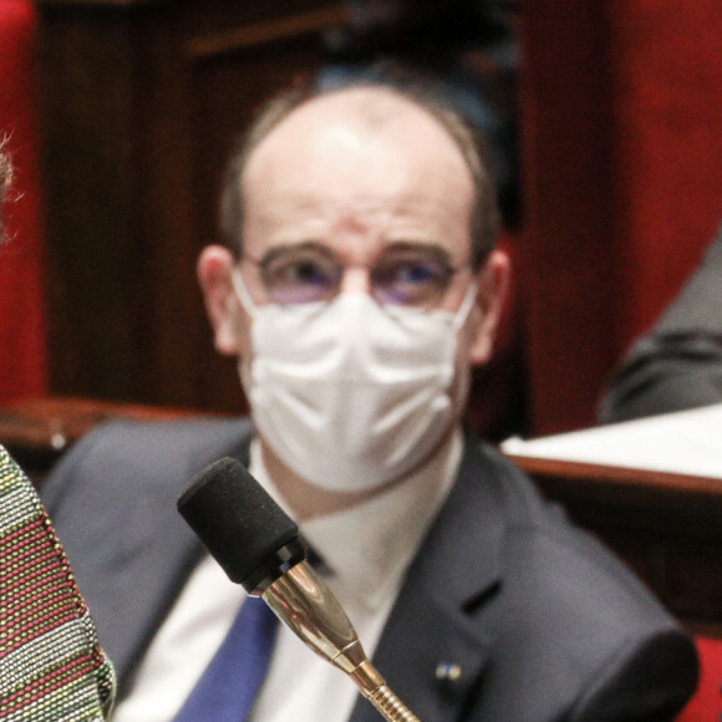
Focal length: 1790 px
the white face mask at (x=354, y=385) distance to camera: 1.08 meters
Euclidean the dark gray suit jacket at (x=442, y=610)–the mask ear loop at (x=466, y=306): 0.20 meters
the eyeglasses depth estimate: 1.08 meters
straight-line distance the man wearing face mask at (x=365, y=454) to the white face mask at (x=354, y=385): 0.04 meters
